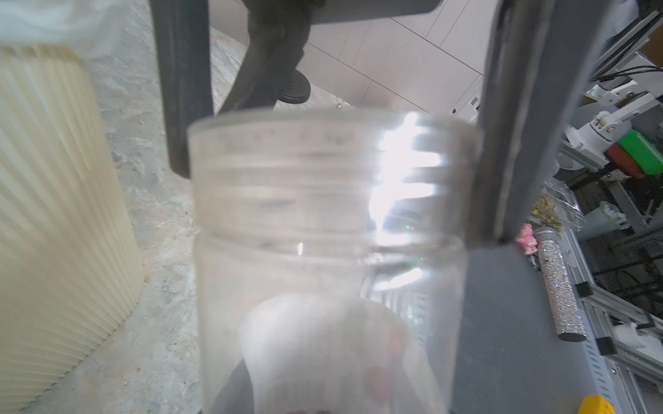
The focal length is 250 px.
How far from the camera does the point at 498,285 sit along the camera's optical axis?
482 millimetres

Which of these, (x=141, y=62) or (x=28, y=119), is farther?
(x=141, y=62)

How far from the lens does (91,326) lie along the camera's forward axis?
0.674 ft

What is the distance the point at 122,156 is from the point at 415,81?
616 millimetres

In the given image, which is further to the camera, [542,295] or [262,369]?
[542,295]

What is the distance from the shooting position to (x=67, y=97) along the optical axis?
113mm

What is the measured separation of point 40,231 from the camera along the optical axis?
128 millimetres

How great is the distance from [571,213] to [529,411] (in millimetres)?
465

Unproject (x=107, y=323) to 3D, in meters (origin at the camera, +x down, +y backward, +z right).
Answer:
(0.099, -0.222, -0.204)

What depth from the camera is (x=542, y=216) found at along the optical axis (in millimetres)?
607

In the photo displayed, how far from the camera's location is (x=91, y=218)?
15.7 cm

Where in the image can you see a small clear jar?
(327,292)

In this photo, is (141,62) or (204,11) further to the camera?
(141,62)

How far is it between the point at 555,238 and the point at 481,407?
0.401 meters

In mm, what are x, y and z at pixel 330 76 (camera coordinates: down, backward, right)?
(-319, -678, -3)

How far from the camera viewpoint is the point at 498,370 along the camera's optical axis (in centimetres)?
38.2

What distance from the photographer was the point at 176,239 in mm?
312

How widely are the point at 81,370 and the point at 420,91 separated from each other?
29.41 inches
